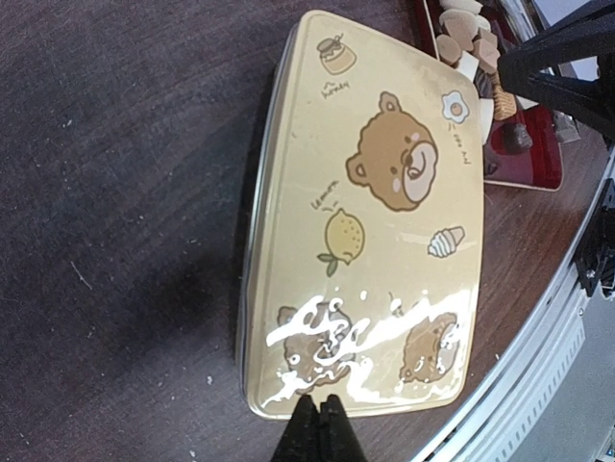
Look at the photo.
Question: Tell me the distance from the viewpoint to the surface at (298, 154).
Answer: Close to 0.126 m.

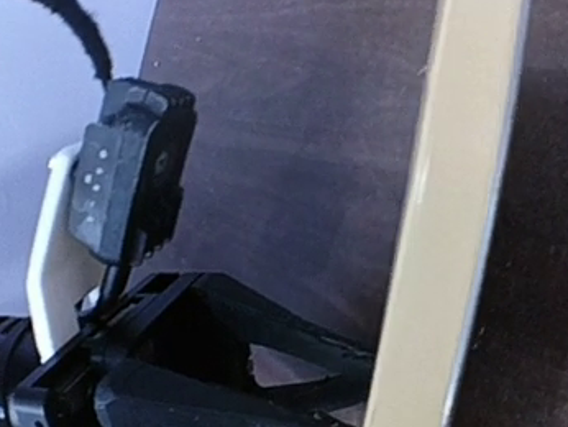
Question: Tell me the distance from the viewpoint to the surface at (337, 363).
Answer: Close to 0.197 m.

